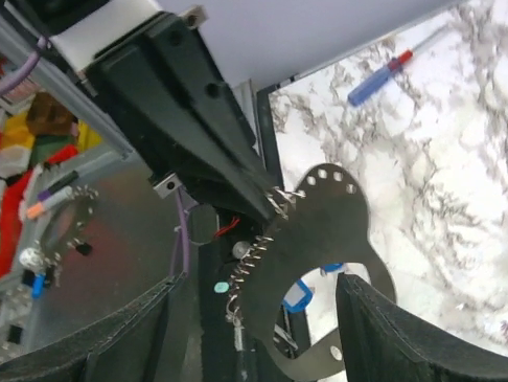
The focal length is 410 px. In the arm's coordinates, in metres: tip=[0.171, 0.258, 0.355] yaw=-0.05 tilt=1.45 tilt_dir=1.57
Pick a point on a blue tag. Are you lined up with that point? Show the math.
Blue tag: pixel (300, 294)
Spot straight below the gripper: (328, 346)
Offset right in the image ≈ -0.015 m
Offset up in the image ≈ 0.032 m
Image right, in the arm's axes = (cos(yaw), sin(yaw)) = (cos(-0.05), sin(-0.05)) = (0.999, -0.050)
Image up, in the arm's axes = (-sin(yaw), cos(yaw)) = (0.050, 0.999)
Move = offset right × image right + offset up × image up = -0.015 × (0.999, -0.050) + 0.032 × (0.050, 0.999) = (-0.013, 0.033) m
Target = tip + move = (0.171, 0.258) + (-0.013, 0.033) = (0.158, 0.291) m
Length of the move = √((-0.013)² + 0.033²) = 0.035 m
Lined up (within 0.02 m)? 0.035 ≥ 0.02, so no
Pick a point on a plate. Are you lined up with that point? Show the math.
Plate: pixel (320, 233)
Spot straight below the gripper: (328, 346)
Offset right in the image ≈ 0.011 m
Offset up in the image ≈ 0.044 m
Image right, in the arm's axes = (cos(yaw), sin(yaw)) = (cos(-0.05), sin(-0.05)) = (0.999, -0.050)
Image up, in the arm's axes = (-sin(yaw), cos(yaw)) = (0.050, 0.999)
Move = offset right × image right + offset up × image up = 0.011 × (0.999, -0.050) + 0.044 × (0.050, 0.999) = (0.013, 0.043) m
Target = tip + move = (0.171, 0.258) + (0.013, 0.043) = (0.184, 0.301) m
Length of the move = √(0.013² + 0.043²) = 0.045 m
Lined up (within 0.02 m)? 0.045 ≥ 0.02, so no
